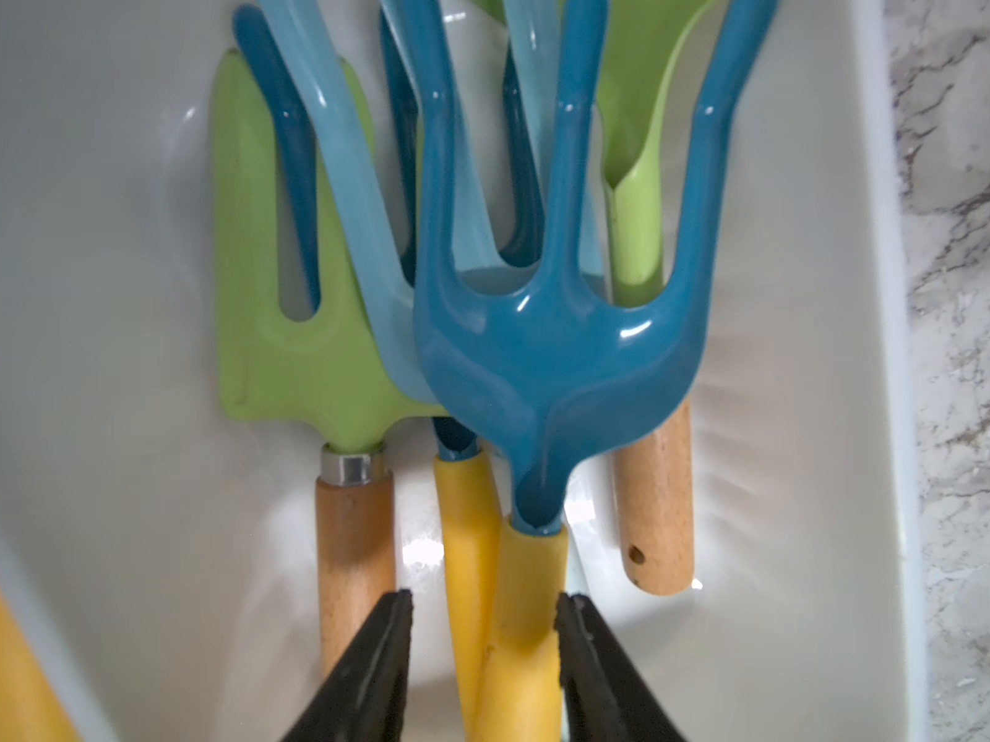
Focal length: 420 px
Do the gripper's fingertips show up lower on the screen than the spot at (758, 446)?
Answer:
yes
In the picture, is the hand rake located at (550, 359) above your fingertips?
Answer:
yes
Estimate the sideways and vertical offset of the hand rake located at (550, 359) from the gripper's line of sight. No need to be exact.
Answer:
right: 0.01 meters / up: 0.05 meters
